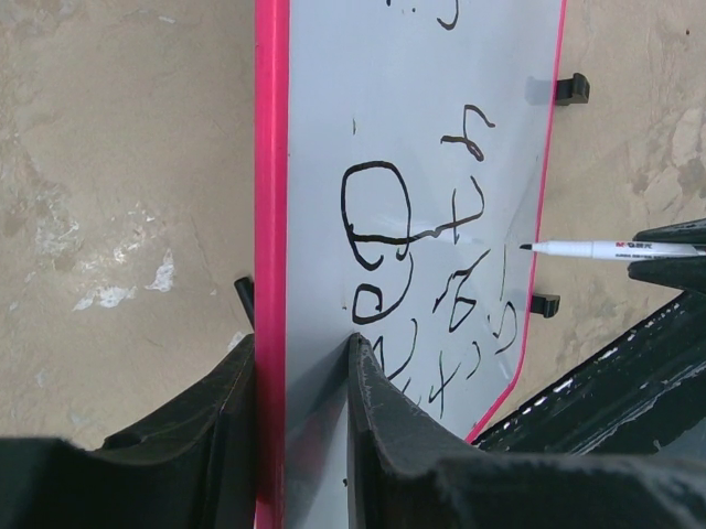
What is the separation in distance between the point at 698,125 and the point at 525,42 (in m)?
0.218

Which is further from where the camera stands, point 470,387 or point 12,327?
point 12,327

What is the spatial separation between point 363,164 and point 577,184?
282 mm

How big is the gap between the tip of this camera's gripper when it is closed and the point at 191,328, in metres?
0.200

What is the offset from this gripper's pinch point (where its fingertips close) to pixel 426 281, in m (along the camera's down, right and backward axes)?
(-0.019, 0.044, -0.042)

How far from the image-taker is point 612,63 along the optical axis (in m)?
0.353

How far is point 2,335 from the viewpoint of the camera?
0.970ft

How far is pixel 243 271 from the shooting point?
32.2 cm

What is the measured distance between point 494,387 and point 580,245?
108mm

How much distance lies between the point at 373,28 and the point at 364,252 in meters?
0.066

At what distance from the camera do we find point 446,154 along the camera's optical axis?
0.619 ft

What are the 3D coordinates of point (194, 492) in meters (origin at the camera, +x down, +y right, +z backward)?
(0.031, -0.021, -0.062)

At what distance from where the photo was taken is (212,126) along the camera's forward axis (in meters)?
0.300

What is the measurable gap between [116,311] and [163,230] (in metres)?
0.063

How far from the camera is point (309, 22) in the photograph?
0.374ft

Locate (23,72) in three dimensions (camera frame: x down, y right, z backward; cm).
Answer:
(-11.5, -19.6, -27.1)

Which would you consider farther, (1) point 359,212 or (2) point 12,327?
(2) point 12,327

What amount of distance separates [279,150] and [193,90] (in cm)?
21.8

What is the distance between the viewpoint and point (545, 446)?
0.403 metres

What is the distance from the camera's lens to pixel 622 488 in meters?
0.034

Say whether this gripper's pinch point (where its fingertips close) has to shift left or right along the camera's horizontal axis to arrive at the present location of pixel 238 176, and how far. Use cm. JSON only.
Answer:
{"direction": "left", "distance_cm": 6.1}

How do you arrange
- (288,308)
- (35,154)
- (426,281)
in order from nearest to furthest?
(288,308) < (426,281) < (35,154)

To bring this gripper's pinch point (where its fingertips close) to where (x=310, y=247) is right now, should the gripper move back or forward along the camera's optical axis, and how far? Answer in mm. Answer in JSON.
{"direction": "back", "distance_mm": 23}

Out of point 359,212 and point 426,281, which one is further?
point 426,281

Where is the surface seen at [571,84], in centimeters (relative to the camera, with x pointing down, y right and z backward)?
(-11.8, 14.2, -31.5)

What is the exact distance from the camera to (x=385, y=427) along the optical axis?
0.083 meters

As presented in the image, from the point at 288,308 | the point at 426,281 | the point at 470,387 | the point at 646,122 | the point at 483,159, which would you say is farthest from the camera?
the point at 646,122
